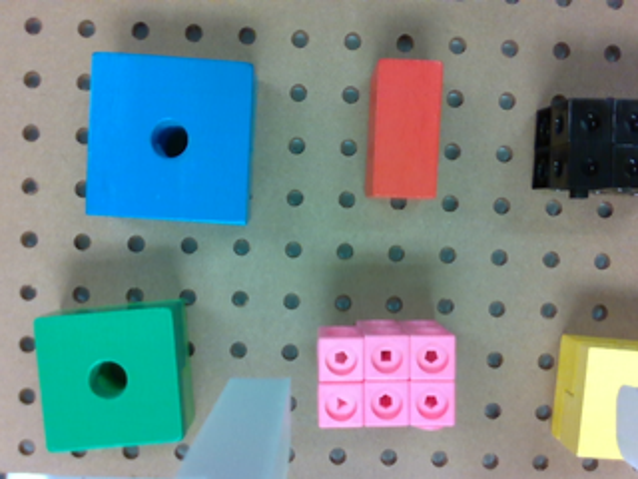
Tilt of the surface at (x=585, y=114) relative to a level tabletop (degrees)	5 deg
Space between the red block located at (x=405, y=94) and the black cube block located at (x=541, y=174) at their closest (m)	0.054 meters
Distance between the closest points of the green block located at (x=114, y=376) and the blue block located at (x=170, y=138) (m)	0.037 meters
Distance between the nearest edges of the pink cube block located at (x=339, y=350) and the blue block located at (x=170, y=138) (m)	0.057 meters
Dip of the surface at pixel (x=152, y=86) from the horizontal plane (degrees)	1 deg
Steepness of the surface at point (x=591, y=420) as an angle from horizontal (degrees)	3 deg
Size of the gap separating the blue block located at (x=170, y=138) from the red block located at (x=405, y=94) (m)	0.051 meters
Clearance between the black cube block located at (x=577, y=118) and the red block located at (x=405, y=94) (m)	0.051 meters
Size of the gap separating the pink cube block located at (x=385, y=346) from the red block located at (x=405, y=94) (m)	0.057 meters
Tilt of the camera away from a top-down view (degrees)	2 deg
